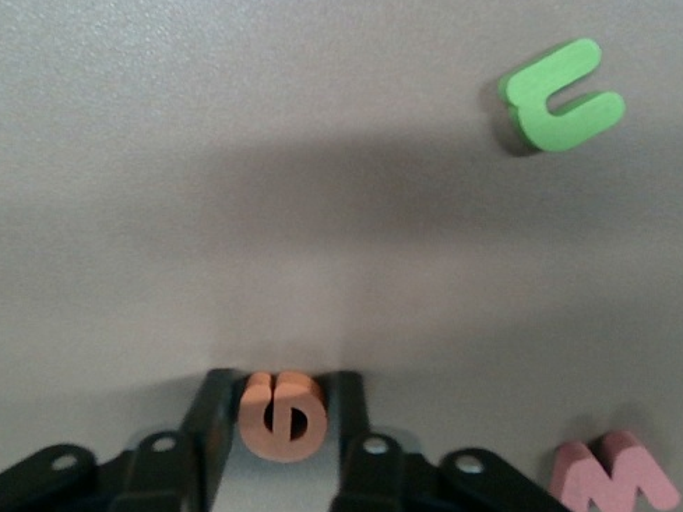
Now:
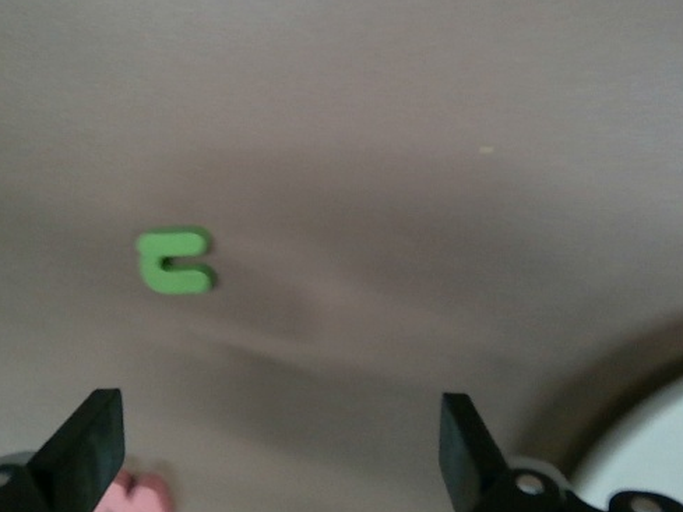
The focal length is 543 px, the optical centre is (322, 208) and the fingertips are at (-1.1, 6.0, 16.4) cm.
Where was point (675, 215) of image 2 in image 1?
out of view
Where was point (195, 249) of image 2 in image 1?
[593, 62]
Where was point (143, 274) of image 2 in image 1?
[528, 133]
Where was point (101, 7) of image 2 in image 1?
out of view
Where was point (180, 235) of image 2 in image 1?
[564, 50]
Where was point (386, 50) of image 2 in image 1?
out of view
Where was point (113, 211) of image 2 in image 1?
[448, 73]
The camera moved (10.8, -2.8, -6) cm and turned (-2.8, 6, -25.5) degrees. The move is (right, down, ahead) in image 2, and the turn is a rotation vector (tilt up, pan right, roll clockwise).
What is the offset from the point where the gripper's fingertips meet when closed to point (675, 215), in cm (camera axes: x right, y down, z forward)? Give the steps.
In image 1: out of view, so can't triangulate
Estimated depth ≈ 19.8 cm
Right of the camera ≈ 13.1 cm
Down from the camera ≈ 0.2 cm
Offset = (right, down, depth) − fingertips = (13.1, 0.2, 19.8) − (-1.1, 6.0, 16.4) = (14.2, -5.8, 3.4) cm
Between the fingers? no
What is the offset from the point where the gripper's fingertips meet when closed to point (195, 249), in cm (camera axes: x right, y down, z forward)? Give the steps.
In image 1: (593, 62)
Lens distortion: small
With the camera's turn undone = (593, 62) rotated by (2.8, -6, 25.5) degrees = (569, 156)
Disparity in x = 569 − 195 = 374 px
Pixels from centre = 569 − 322 = 247 px
Depth = (focal length × move right − pixels from centre × move ahead) / disparity = (543 × 10.8 − 247 × (-6)) / 374 = (5864.4 − (-1482)) / 374 = 7346.4 / 374 = 19.6 cm
Right of the camera = (x − centre x) × depth / focal length = (195 − 322) × 19.6 / 543 = -4.6 cm
Down from the camera = (y − centre y) × depth / focal length = (249 − 208) × 19.6 / 543 = 1.5 cm
Offset = (right, down, depth) − fingertips = (-4.6, 1.5, 19.6) − (-1.1, 6.0, 16.4) = (-3.5, -4.5, 3.2) cm
Between the fingers? no
